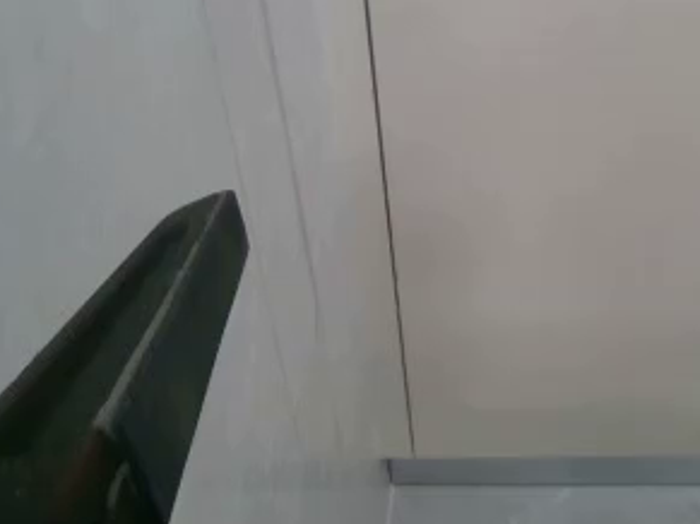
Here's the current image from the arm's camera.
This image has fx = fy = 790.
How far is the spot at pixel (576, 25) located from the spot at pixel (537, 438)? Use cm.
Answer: 42.7 cm
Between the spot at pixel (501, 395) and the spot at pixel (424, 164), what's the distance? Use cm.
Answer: 26.3 cm
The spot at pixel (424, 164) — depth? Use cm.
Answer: 60.2 cm
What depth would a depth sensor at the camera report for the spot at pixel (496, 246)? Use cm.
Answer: 63.8 cm
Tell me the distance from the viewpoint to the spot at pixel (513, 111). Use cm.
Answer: 56.7 cm
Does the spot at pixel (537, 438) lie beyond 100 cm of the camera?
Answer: no
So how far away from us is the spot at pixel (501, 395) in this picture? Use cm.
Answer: 74.3 cm
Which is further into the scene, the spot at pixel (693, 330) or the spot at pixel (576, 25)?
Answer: the spot at pixel (693, 330)
